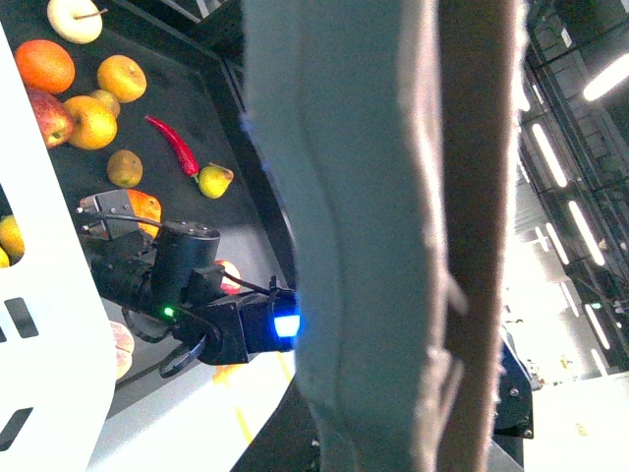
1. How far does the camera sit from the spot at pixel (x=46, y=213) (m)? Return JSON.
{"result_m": 0.207}
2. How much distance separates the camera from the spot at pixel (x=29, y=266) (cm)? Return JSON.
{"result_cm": 20.7}
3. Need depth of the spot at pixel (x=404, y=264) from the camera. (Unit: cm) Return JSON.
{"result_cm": 6.7}
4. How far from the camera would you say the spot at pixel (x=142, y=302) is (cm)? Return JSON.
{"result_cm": 39.9}
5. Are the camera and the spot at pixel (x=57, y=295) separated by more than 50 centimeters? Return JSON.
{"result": false}
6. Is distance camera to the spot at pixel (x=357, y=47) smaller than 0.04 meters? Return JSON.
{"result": false}
